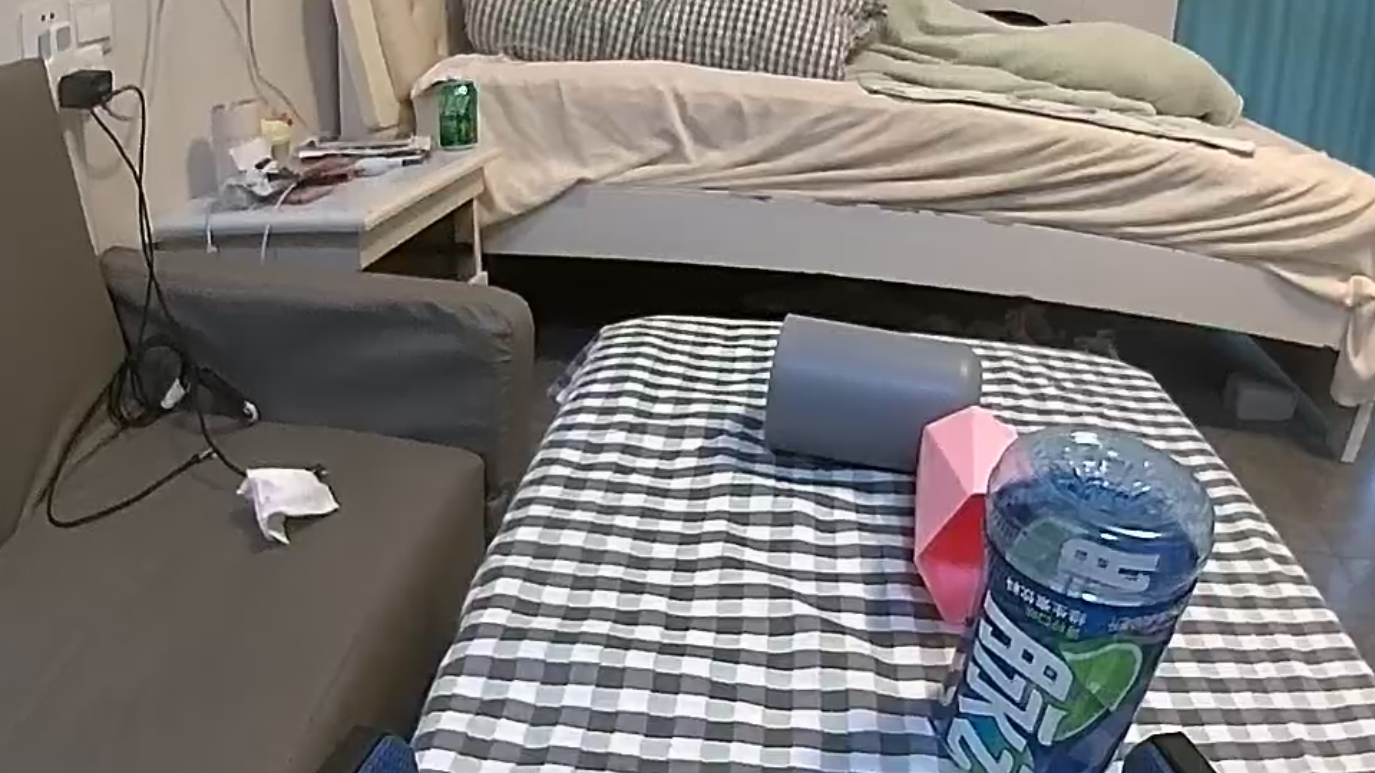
Query: Pretend the robot grabs the blue bottle and brings it to the grey roll. Does the gripper carry it left or right in the frame?
a) left
b) right
Result: a
Query: Considering only horizontal position, should the pink box at pixel (961, 443) be moved right or left to be centred in the frame?
a) right
b) left
Result: b
Query: Is the grey roll too wide for the robot's fingers, which open to 5 cm?
a) No
b) Yes
Result: b
Query: With respect to the picture, does the blue bottle head down or up to reach the grey roll?
a) up
b) down
Result: a
Query: hey, quick one: if someone slid the pink box at pixel (961, 443) over to the blue bottle, would it be getting closer to the camera or farther from it?
a) closer
b) farther
Result: a
